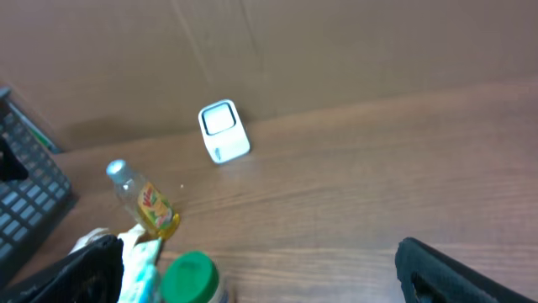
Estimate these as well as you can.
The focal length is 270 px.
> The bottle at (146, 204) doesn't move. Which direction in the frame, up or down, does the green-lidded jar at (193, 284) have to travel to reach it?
up
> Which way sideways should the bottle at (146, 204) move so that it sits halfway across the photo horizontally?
right
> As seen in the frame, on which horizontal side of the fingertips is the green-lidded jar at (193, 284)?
left
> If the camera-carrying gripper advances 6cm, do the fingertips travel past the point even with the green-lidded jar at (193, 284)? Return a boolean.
false
